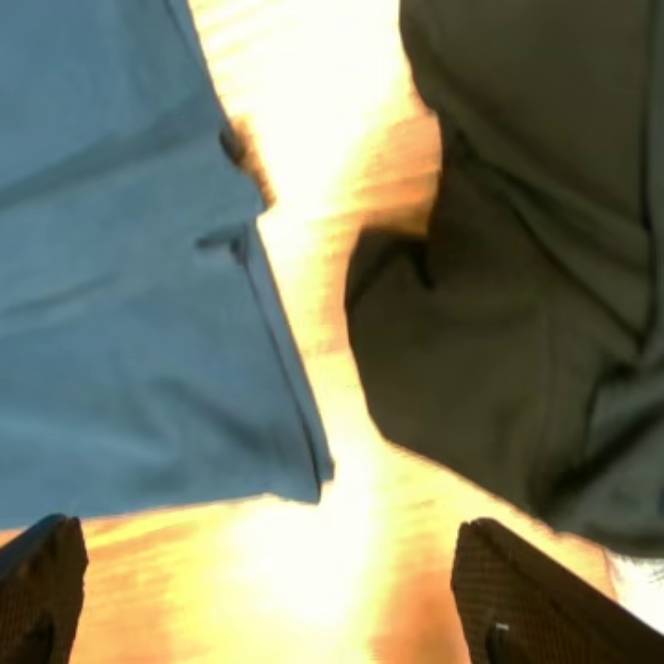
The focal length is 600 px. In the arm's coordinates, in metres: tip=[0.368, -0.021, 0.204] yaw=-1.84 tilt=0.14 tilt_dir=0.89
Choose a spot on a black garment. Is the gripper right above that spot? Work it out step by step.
Black garment: pixel (624, 259)
Where the gripper would land: (328, 242)
Gap right in the image ≈ 0.129 m
Gap up in the image ≈ 0.001 m
Image right, in the arm's axes = (cos(yaw), sin(yaw)) = (cos(-1.84), sin(-1.84)) = (-0.266, -0.964)
Image up, in the arm's axes = (-sin(yaw), cos(yaw)) = (0.964, -0.266)
Move = gap right × image right + gap up × image up = 0.129 × (-0.266, -0.964) + 0.001 × (0.964, -0.266) = (-0.033, -0.125) m
Goal = tip + move = (0.368, -0.021) + (-0.033, -0.125) = (0.335, -0.146) m
Distance to move = √((-0.033)² + (-0.125)²) = 0.129 m
Lined up (within 0.02 m)? 0.129 ≥ 0.02, so no
